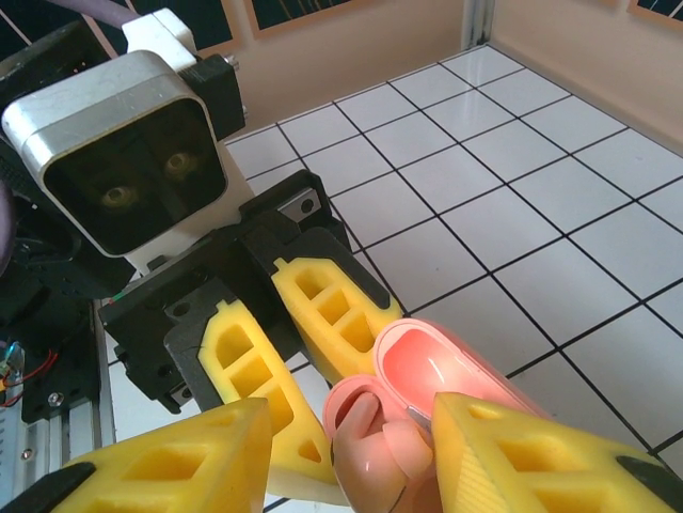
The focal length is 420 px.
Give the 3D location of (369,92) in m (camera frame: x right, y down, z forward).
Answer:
(0.047, -0.276, 0.690)

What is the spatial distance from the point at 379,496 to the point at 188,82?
0.12m

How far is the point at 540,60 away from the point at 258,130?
485 mm

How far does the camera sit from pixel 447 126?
0.61m

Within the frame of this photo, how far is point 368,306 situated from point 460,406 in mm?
53

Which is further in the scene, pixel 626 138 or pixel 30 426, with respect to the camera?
pixel 626 138

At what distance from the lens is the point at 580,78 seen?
0.65m

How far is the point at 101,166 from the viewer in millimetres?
99

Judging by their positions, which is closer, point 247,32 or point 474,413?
point 474,413

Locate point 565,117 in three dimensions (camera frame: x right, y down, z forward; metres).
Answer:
(0.313, -0.201, 0.585)

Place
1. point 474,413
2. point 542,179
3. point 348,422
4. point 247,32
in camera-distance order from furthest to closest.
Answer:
point 247,32
point 542,179
point 348,422
point 474,413

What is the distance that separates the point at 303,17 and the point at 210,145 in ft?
2.10

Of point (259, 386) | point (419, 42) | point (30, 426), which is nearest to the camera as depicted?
point (259, 386)

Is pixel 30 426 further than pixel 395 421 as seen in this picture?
Yes

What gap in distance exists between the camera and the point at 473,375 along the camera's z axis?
0.315 feet

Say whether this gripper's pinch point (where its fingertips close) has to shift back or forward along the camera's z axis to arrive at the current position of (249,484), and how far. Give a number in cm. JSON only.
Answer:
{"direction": "back", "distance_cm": 1.7}

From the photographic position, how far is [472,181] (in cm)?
53.1

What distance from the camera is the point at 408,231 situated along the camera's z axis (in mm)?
493

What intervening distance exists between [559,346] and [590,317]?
0.151 ft

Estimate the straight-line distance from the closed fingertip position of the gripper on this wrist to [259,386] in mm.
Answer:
39

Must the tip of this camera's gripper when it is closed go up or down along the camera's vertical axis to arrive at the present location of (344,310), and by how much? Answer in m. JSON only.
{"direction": "up", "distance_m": 0.019}

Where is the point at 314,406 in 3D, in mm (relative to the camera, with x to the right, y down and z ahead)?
(-24, 131, 380)

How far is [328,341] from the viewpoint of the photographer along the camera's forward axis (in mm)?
124

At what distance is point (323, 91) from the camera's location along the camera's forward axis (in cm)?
74.0

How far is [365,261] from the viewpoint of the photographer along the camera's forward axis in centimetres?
47.5

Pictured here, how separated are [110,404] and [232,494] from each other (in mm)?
413

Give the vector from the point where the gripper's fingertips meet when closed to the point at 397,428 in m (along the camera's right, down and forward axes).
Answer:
(0.011, 0.003, 0.002)
